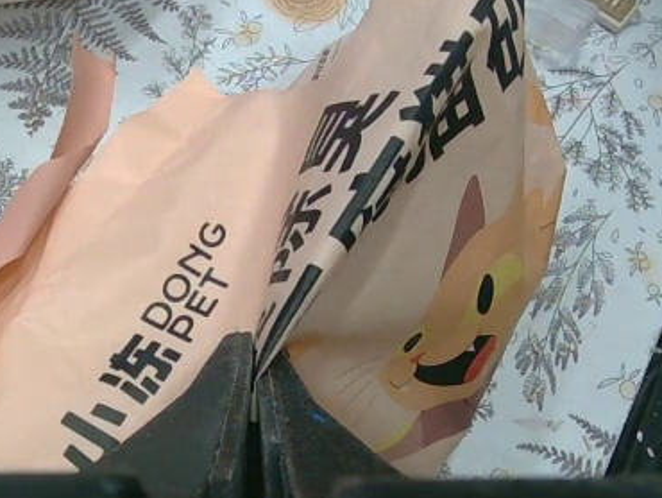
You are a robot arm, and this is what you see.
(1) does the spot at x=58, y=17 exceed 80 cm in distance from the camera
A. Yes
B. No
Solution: B
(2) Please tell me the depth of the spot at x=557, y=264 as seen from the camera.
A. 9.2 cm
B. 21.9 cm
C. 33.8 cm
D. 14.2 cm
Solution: C
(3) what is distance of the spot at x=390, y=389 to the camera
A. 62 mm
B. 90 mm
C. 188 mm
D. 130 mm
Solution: C
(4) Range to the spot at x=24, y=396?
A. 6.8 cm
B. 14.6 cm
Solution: B
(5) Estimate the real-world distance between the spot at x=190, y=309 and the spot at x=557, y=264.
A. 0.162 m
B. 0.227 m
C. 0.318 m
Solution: B
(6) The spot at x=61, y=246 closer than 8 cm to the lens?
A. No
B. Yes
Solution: A
